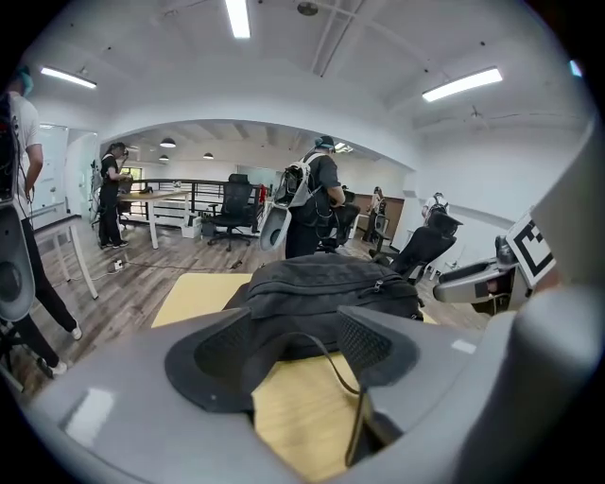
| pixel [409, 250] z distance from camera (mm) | 1085 |
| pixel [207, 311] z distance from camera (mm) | 251 |
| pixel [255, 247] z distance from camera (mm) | 2373 |
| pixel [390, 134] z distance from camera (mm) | 2447 |
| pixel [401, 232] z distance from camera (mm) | 3366 |
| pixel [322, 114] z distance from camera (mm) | 2197 |
